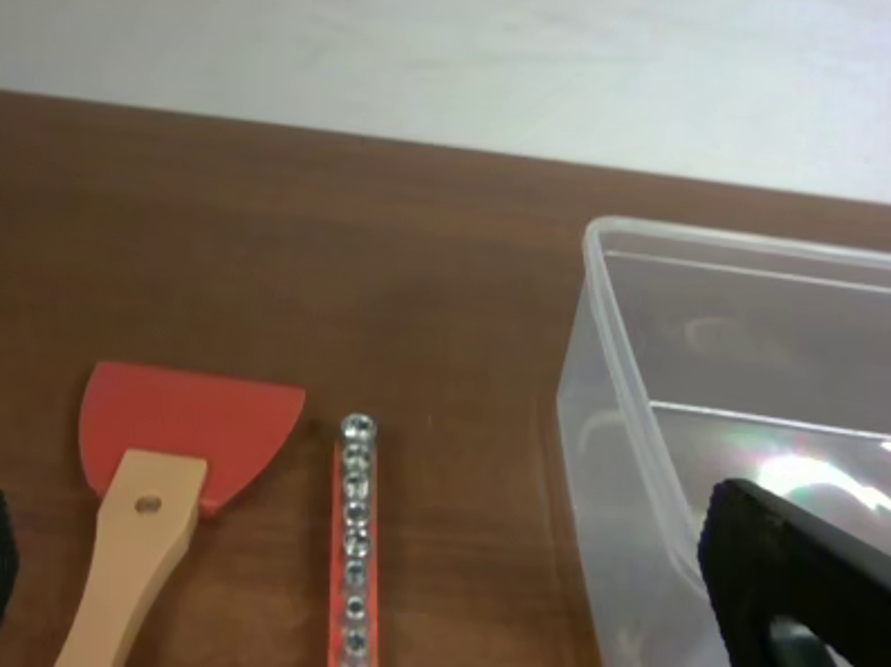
Distance from the claw tips to the wooden handle located at [149, 506] is estimated at 20.6 centimeters.
